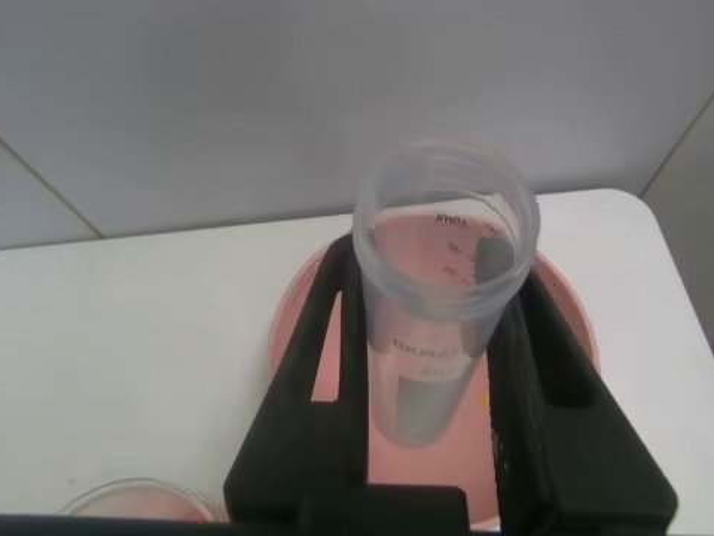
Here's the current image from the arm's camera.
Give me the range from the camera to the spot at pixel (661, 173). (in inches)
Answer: 13.2
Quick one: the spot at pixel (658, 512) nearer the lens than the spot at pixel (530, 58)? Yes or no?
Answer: yes
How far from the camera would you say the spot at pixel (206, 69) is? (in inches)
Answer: 9.2
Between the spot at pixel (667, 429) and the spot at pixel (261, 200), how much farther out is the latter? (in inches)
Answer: 2.7
